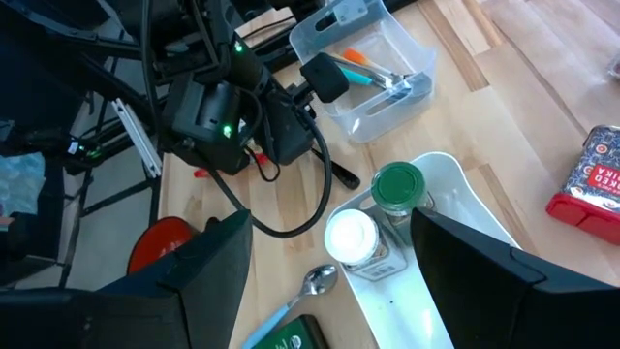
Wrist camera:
Input: On which side of the white-lidded jar at column 350, row 233 does the gripper appear in the picture, right or left?
Output: left
Input: The green-lidded jar at column 397, row 184 fixed: must the gripper move left to align with it? Yes or no?
Output: no
Input: do the fingertips undershoot the white-lidded jar at column 350, row 233 when the gripper goes 6 cm forward? Yes or no?
Output: yes
Input: up or down in the image to move the gripper toward the white-lidded jar at column 350, row 233?
Output: down
Input: Hey, if I nudge the gripper 29 cm forward, are the fingertips going to end up past the green-lidded jar at column 397, row 184? Yes or no?
Output: yes
